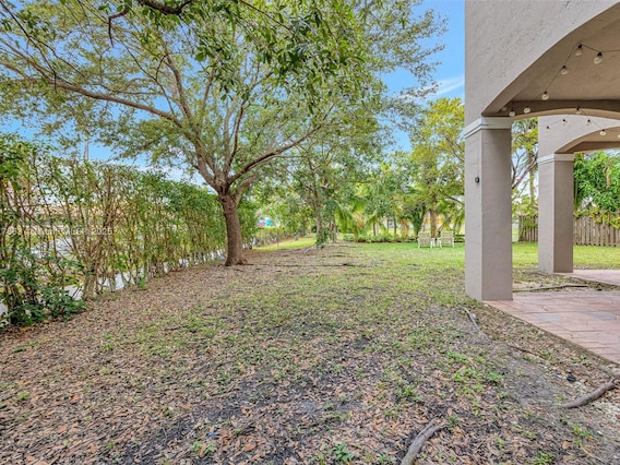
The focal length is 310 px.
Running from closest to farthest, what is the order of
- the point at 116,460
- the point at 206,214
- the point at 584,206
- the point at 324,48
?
the point at 116,460
the point at 324,48
the point at 206,214
the point at 584,206

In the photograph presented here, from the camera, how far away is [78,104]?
654 cm

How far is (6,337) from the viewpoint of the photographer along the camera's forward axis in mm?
3966

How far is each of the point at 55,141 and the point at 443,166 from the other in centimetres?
1681

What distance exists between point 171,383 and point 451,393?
239 centimetres

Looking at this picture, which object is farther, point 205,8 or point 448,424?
point 205,8

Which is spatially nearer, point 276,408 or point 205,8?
point 276,408

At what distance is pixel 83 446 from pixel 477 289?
5.31m

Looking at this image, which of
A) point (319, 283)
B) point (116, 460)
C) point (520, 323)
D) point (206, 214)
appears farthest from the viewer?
point (206, 214)

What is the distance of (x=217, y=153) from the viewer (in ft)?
26.6

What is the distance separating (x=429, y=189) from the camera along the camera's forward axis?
701 inches

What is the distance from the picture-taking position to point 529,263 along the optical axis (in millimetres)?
9477

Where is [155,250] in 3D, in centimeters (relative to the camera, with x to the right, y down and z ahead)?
(-357, 42, 730)

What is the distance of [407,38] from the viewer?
682 cm

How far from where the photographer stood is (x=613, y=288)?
583 centimetres

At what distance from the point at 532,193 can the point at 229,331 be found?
19.7 m

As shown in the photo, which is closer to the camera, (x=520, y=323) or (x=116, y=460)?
(x=116, y=460)

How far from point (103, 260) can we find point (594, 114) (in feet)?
30.1

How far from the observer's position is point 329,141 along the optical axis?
8.83 meters

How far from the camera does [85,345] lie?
369 centimetres

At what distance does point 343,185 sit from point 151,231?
7.92 meters

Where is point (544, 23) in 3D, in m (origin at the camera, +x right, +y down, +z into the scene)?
(2.70, -2.41, 3.43)

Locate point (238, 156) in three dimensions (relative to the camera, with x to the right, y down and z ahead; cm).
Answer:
(-205, -220, 899)
